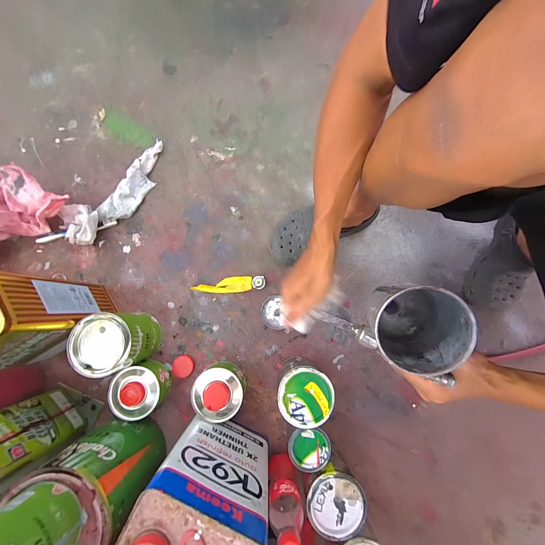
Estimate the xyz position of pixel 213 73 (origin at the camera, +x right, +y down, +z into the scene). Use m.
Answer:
(-0.161, -0.543, 0.661)

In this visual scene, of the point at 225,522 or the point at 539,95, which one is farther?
the point at 225,522

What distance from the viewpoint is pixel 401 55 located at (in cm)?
18.9

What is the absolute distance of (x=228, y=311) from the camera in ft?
1.86

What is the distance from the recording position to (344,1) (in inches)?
27.31

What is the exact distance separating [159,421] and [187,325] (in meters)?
0.21

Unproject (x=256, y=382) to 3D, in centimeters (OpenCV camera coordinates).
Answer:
(-3.7, 24.9, 54.9)

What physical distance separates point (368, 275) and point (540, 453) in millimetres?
557

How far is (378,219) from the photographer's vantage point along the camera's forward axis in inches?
23.50

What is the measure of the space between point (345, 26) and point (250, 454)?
107.5 cm

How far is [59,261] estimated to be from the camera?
0.59 meters

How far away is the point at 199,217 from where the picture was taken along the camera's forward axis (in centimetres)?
60.2

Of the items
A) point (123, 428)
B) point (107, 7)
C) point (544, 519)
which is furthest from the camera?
point (107, 7)

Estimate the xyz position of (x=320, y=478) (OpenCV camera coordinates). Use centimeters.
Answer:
(8.4, 36.2, 42.6)

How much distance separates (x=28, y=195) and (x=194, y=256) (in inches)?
14.95

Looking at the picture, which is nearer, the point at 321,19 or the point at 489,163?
the point at 489,163

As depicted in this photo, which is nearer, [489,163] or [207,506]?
[489,163]

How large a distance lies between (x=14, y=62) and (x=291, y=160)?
832mm

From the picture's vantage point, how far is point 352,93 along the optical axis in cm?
26.8

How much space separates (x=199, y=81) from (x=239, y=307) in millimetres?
614

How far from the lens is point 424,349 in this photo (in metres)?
0.26

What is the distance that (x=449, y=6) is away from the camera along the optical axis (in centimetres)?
14.8

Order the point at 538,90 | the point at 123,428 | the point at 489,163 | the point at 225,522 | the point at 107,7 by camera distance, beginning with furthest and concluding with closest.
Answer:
the point at 107,7, the point at 123,428, the point at 225,522, the point at 489,163, the point at 538,90
